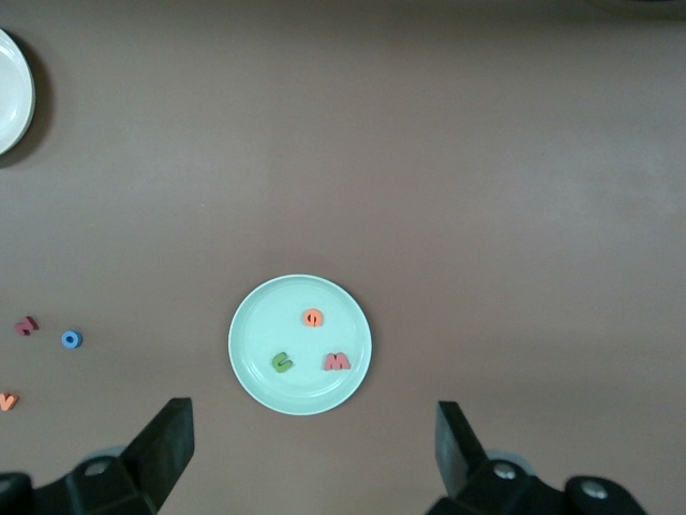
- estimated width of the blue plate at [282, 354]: 19.7 centimeters
